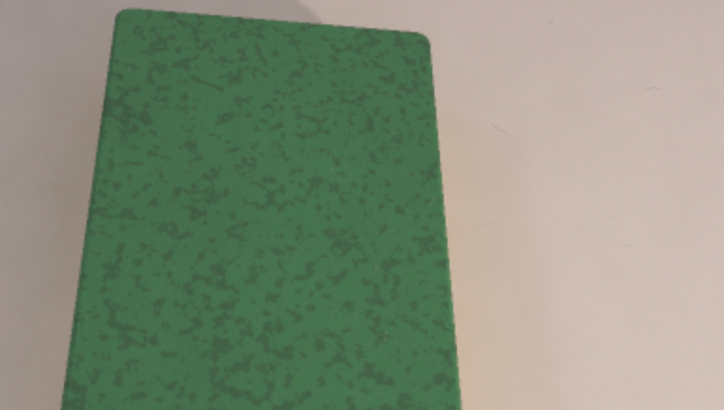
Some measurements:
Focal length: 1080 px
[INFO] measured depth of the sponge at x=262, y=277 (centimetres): 21
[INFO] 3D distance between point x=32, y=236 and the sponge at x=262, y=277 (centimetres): 6
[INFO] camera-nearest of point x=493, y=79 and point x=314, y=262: point x=314, y=262
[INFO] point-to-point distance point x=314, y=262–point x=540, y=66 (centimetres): 11
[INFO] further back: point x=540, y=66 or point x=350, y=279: point x=540, y=66
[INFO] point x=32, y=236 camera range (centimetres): 25
